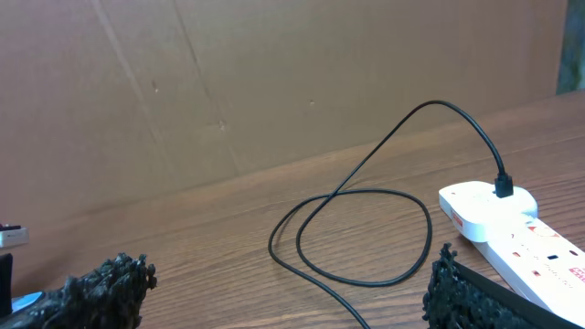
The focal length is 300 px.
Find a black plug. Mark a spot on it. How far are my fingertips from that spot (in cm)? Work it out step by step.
Where the fingertips would meet: at (289, 272), depth ≈ 9.5 cm
Black plug: at (505, 185), depth ≈ 31.3 cm
Ahead = object depth - fingertip depth = 31.3 - 9.5 = 21.8 cm
Right of the fingertips ≈ 22.9 cm
Down from the fingertips ≈ -1.1 cm
Total distance = √(ahead² + right² + down²) = √(21.8² + 22.9² + (-1.1)²) = 31.6 cm
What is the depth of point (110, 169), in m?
0.66
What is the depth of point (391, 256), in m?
0.33
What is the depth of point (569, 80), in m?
0.57
